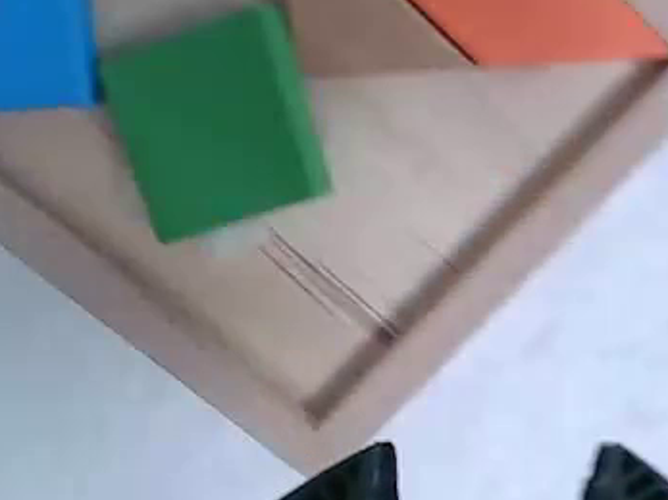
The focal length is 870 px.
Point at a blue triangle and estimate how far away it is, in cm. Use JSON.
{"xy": [27, 56], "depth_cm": 16.9}
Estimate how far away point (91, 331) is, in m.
0.189
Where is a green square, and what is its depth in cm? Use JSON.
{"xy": [206, 100], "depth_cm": 17.3}
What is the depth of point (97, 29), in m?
0.172
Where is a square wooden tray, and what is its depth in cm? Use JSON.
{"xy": [305, 320], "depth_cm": 19.1}
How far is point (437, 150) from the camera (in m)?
0.181
